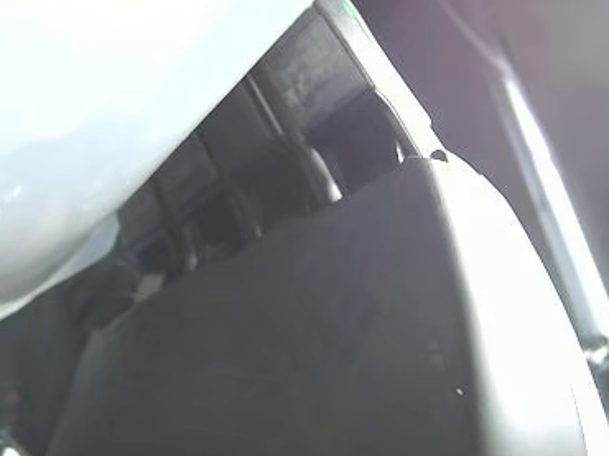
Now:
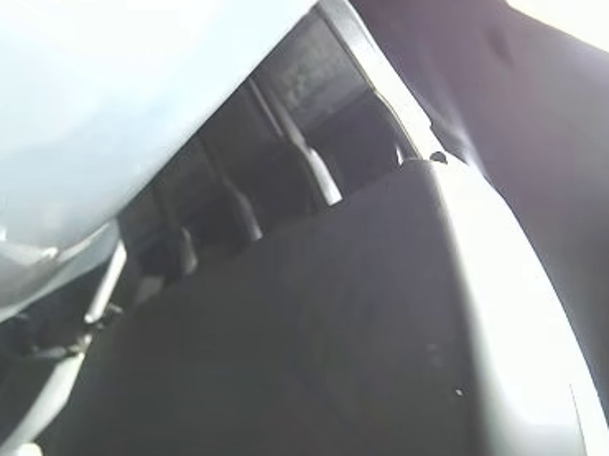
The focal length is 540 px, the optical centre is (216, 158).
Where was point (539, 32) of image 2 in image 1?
out of view
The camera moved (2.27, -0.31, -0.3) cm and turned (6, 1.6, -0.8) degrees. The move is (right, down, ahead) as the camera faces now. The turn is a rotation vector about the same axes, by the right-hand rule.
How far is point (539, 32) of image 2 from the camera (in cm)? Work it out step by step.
In image 1: out of view, so can't triangulate
Depth: about 43.2 cm
